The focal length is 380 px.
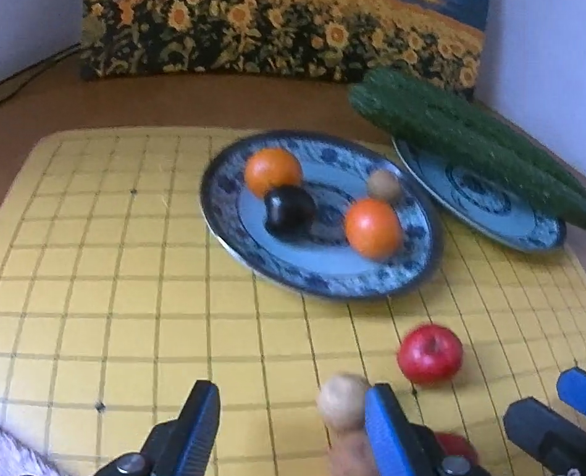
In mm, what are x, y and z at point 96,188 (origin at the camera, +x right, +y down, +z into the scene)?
(-123, -35, 215)

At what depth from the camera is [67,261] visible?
174 mm

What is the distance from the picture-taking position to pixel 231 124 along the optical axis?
11.87 inches

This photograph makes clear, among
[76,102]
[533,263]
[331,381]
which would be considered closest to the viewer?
[331,381]

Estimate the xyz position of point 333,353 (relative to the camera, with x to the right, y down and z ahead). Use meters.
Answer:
(0.019, 0.053, 0.169)

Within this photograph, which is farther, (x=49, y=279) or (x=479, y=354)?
(x=479, y=354)

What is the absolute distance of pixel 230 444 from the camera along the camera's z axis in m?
0.130

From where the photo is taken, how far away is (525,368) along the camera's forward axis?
0.185 metres

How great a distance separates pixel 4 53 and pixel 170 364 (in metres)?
0.422

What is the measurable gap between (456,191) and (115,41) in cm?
35.4

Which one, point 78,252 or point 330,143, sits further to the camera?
point 330,143

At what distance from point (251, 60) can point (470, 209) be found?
0.268 meters

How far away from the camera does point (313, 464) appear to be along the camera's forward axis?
0.130 m

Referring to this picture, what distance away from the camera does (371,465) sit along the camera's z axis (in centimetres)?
11.5

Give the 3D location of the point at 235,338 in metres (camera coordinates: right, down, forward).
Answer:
(-0.026, 0.045, 0.164)

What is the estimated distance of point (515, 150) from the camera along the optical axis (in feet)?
0.955

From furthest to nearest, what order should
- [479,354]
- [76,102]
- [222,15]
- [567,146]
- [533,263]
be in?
[567,146], [222,15], [76,102], [533,263], [479,354]

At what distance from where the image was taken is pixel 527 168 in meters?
0.264

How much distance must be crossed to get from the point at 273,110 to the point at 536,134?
0.433 meters

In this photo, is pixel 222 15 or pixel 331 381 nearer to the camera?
pixel 331 381

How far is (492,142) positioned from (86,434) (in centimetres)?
32.9

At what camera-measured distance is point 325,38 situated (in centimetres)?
38.5

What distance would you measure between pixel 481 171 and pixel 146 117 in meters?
0.276
